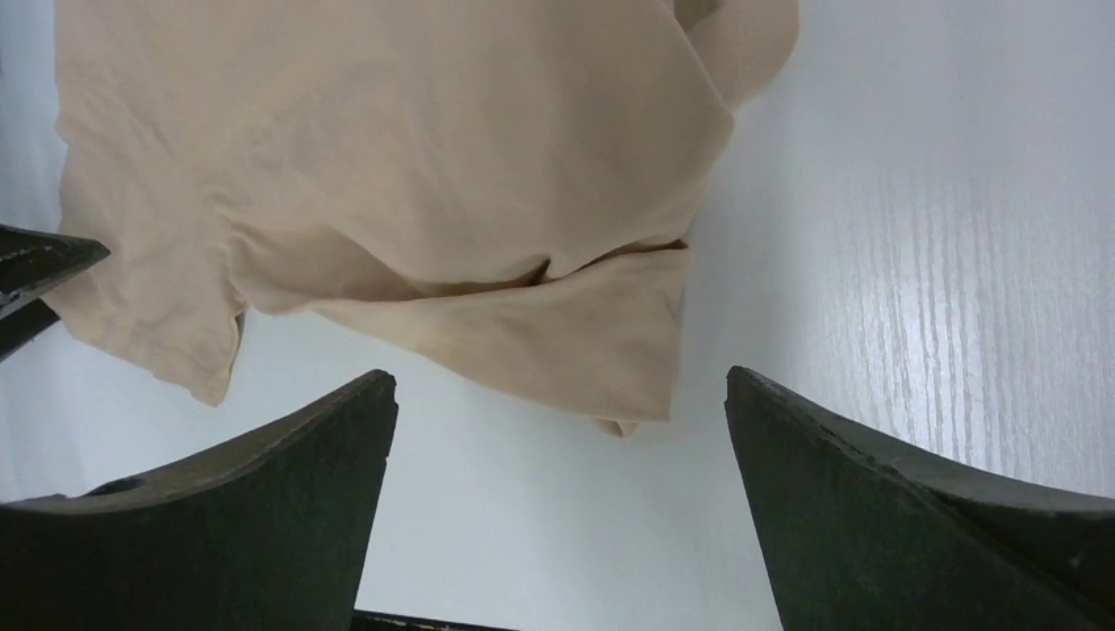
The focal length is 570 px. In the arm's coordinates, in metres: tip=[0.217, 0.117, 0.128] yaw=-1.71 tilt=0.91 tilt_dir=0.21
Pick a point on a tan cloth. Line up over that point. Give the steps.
Tan cloth: at (416, 167)
Going straight down, the gripper lands at: (666, 343)
Gap right in the picture ≈ -0.133 m
Gap up in the picture ≈ 0.088 m
Picture right, in the arm's axes = (cos(yaw), sin(yaw)) = (cos(-1.71), sin(-1.71)) = (-0.139, -0.990)
Picture up, in the arm's axes = (-sin(yaw), cos(yaw)) = (0.990, -0.139)
Move = gap right × picture right + gap up × picture up = -0.133 × (-0.139, -0.990) + 0.088 × (0.990, -0.139) = (0.106, 0.119) m
Target = tip + move = (0.217, 0.117) + (0.106, 0.119) = (0.323, 0.236) m
Distance to move = √(0.106² + 0.119²) = 0.159 m
Lined up before moving (within 0.02 m)? 0.159 ≥ 0.02, so no
